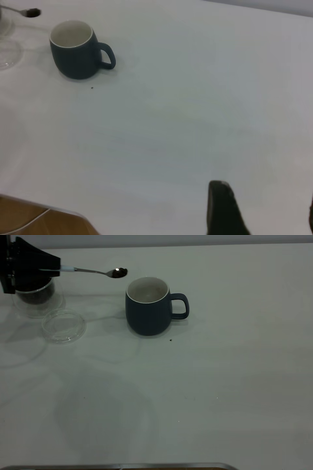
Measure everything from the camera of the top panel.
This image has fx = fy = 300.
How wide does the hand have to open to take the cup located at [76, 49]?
9.4 cm
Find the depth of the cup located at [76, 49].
53.2 cm
